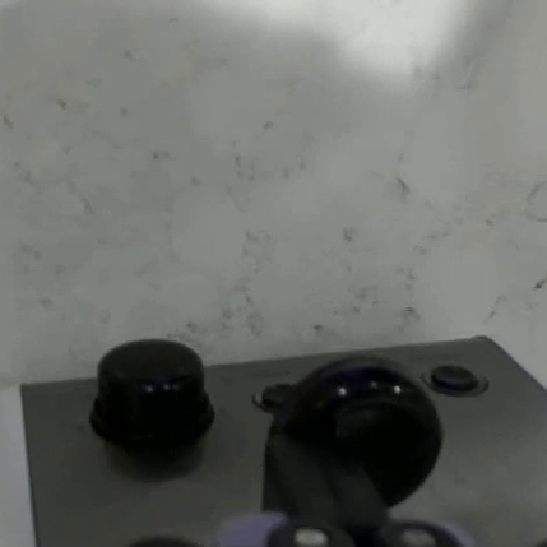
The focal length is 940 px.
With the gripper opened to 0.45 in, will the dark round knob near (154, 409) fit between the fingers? no
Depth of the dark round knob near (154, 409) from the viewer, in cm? About 20.9 cm from the camera.
